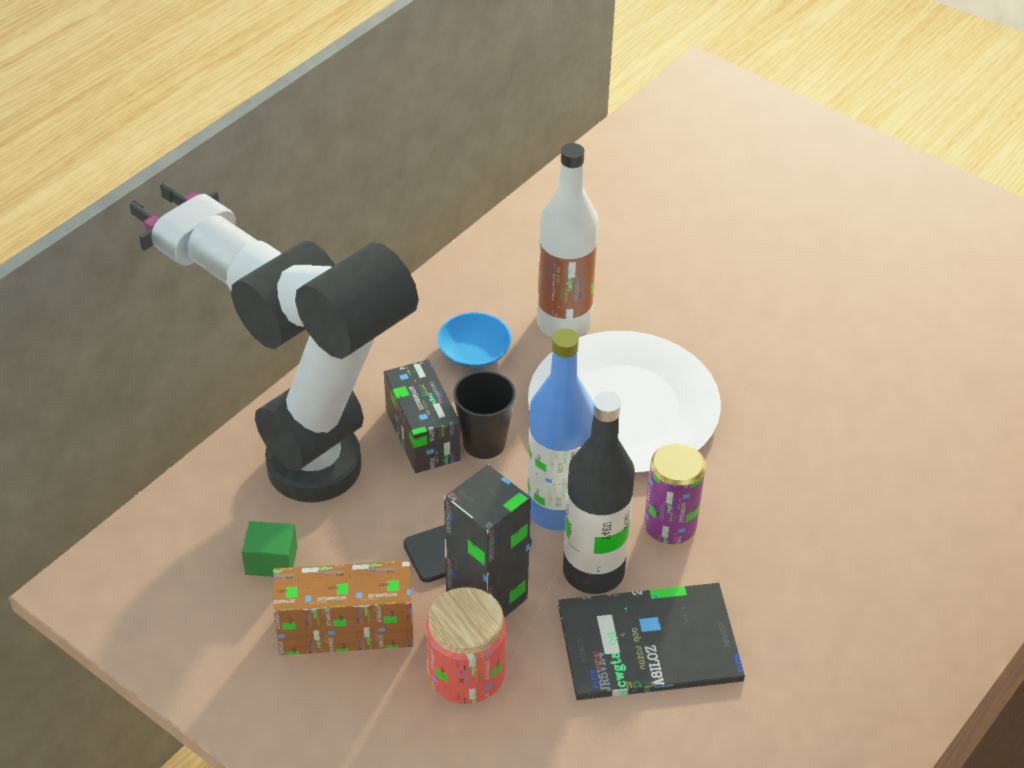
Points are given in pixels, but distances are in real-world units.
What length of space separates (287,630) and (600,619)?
0.367 meters

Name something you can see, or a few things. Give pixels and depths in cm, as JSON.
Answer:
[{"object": "bottle", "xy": [599, 504], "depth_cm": 197.2}, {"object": "cup", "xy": [484, 412], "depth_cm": 225.6}]

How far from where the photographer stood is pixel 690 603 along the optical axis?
207.3 cm

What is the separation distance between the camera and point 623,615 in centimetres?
206.0

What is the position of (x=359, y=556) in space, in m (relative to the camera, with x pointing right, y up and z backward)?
(-0.186, -0.211, -2.129)

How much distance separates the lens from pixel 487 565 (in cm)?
196.0

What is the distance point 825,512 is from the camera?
2.187m

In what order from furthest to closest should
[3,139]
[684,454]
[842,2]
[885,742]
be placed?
[842,2], [3,139], [684,454], [885,742]

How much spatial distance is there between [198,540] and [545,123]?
3.644ft

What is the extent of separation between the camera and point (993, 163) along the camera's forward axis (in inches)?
159.83

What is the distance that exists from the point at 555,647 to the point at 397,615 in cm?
19.4

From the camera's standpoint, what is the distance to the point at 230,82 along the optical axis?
422.9 centimetres

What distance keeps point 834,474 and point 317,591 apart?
0.691m

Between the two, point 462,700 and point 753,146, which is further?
point 753,146

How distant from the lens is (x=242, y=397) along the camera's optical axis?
8.518 ft

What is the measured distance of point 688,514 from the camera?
2.107m

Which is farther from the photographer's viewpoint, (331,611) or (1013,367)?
(1013,367)

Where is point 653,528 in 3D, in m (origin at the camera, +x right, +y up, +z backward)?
(0.174, -0.177, -2.136)
